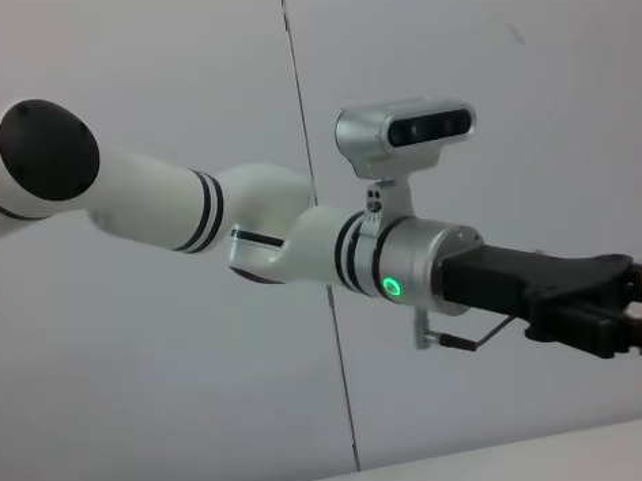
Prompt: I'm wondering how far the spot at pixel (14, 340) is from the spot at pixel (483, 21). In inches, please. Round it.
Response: 23 in

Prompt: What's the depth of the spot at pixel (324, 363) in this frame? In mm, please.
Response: 857 mm

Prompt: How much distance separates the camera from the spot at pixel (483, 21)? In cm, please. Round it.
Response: 87 cm

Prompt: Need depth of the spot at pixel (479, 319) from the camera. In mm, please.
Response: 874 mm

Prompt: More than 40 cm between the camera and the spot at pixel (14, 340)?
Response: Yep

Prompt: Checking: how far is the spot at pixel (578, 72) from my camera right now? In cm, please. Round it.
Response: 89 cm

